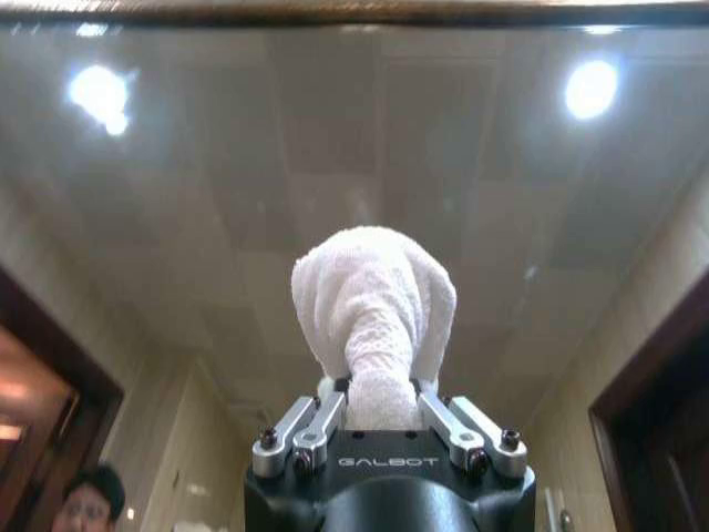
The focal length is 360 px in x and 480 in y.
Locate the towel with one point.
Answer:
(373, 305)

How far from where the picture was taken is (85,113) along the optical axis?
1071 millimetres

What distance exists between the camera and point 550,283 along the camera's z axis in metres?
1.26

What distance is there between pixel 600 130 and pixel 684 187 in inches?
11.82

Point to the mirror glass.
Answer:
[222,200]

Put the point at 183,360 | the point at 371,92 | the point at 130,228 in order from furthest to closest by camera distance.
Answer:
the point at 183,360, the point at 130,228, the point at 371,92

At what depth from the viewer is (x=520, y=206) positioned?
3.520 ft

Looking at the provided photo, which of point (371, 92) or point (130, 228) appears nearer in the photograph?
point (371, 92)

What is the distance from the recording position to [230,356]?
6.227 ft

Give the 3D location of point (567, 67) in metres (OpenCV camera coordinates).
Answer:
(0.487, -0.348, 0.819)

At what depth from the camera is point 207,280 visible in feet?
4.96

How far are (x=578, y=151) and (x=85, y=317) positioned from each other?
1.96 metres

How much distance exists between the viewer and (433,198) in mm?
1097

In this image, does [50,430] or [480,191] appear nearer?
[480,191]

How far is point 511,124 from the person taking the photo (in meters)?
0.92

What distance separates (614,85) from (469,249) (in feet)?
1.69

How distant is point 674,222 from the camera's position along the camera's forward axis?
1033 millimetres

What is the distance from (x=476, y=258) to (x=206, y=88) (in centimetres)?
92.1

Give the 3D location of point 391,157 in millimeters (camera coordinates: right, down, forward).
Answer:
(102, -240, 1027)
